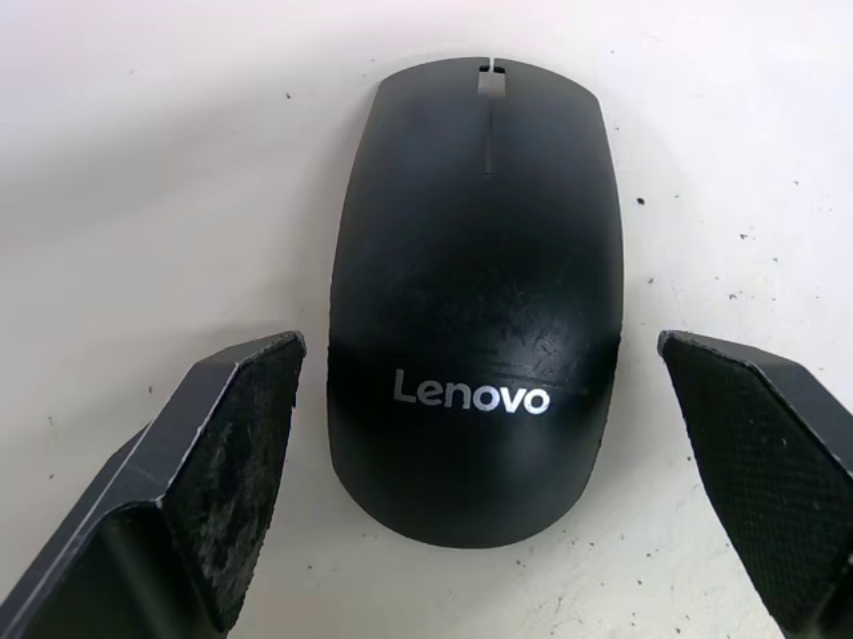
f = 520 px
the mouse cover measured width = 2.3 inches
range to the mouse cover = 3.6 inches
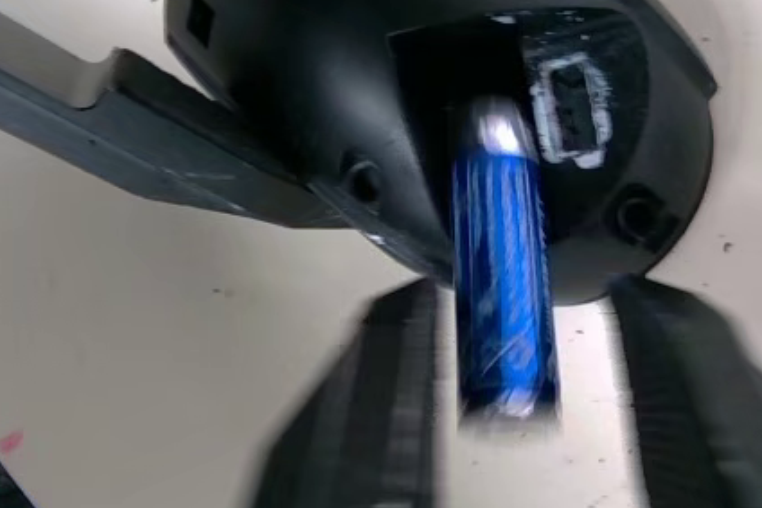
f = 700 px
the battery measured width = 0.5 inches
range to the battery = 3.7 inches
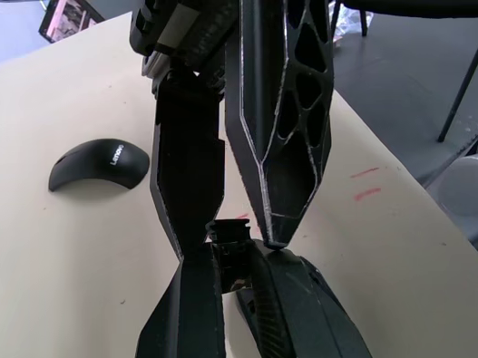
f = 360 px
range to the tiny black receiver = 4.0 inches
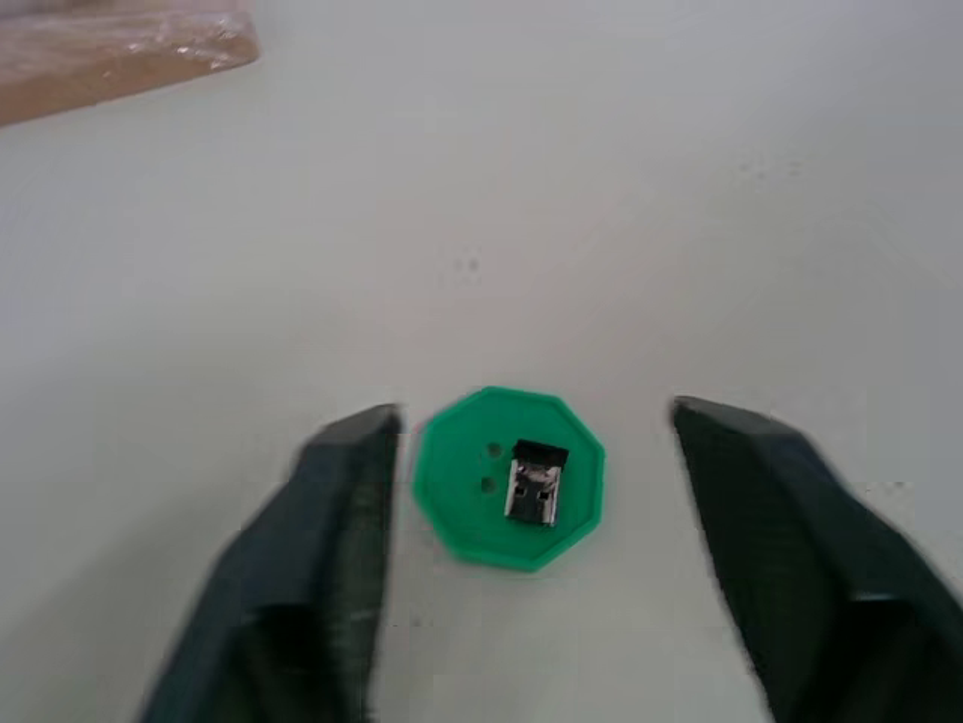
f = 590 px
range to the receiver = 5.6 inches
